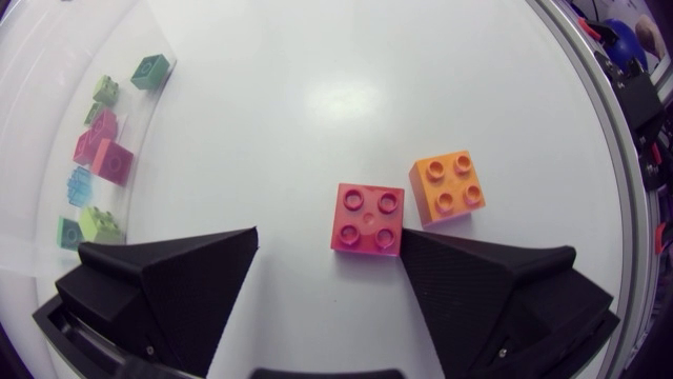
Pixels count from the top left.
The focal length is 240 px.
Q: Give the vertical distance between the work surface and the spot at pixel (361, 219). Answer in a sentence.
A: Its height is 1.9 cm.
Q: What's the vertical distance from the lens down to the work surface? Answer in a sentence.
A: The camera is at 12.7 cm.
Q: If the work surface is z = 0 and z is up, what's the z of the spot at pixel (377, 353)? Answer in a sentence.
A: It's 0.0 cm up.
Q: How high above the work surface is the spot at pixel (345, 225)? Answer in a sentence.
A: It's 2.2 cm up.
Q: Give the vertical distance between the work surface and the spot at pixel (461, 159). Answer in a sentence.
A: It's 2.0 cm up.
